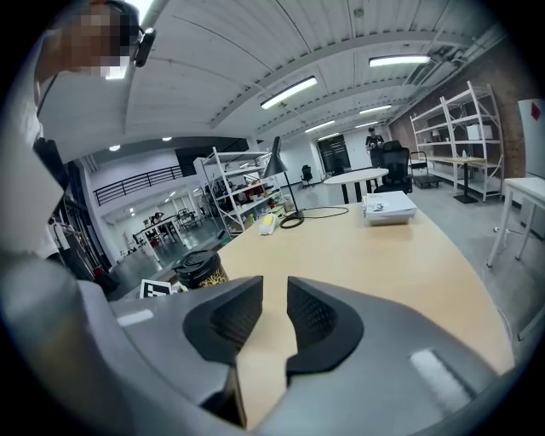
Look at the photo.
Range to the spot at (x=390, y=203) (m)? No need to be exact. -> 0.42 m.
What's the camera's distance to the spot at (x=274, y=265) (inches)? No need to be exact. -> 17 in.
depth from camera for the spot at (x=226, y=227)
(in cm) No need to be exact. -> 279 cm.
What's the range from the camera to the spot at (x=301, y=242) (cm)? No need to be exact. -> 53 cm.
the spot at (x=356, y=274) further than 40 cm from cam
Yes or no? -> No.
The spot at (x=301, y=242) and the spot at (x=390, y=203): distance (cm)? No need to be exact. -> 40 cm.
